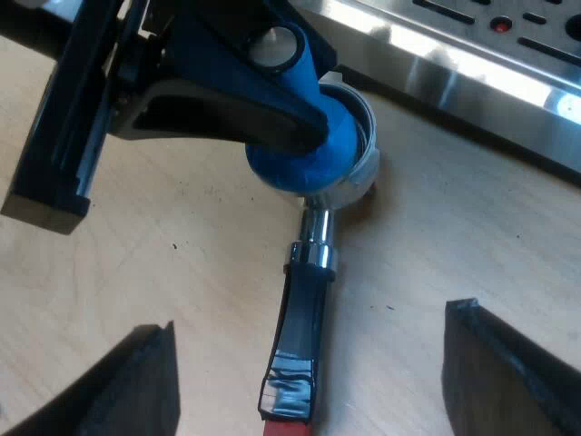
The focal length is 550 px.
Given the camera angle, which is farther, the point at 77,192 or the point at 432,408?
the point at 432,408

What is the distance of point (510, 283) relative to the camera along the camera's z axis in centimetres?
27.7

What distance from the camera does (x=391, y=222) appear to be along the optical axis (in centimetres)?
30.5

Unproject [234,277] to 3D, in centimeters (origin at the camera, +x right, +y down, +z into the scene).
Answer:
(-3.5, 2.7, 30.8)

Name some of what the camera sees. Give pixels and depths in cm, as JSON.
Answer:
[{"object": "metal holder", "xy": [309, 272], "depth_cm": 26.1}]

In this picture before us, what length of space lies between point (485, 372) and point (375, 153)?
0.565ft

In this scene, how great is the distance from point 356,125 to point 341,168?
28 mm

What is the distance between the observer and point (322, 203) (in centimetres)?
26.6

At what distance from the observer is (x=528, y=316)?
0.268 metres

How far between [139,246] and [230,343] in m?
0.086

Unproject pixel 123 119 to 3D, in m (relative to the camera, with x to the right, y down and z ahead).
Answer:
(-0.056, -0.035, 0.179)

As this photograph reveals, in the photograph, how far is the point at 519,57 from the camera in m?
0.270

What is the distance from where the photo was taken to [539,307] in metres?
0.270

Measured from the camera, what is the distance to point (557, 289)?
0.272 m

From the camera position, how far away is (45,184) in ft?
0.469

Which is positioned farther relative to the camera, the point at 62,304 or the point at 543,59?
the point at 62,304

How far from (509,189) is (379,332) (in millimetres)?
106

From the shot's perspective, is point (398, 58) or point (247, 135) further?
point (398, 58)
